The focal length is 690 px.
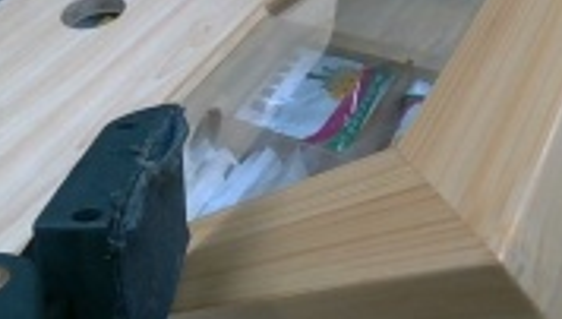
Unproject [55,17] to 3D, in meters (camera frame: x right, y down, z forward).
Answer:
(-0.172, -0.108, 0.530)

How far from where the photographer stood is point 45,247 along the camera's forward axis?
0.262 ft

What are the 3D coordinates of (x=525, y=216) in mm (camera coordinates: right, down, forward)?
(25, 6, 70)

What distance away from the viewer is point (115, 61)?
0.480 m

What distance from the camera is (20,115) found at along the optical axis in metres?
0.447

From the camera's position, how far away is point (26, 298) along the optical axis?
2.88 inches

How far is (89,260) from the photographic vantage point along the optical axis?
8.0 cm

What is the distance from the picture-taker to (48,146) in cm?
42.2

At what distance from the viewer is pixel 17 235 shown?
372 millimetres

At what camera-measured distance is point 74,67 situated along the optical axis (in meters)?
0.480

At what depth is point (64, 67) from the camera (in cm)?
48.1
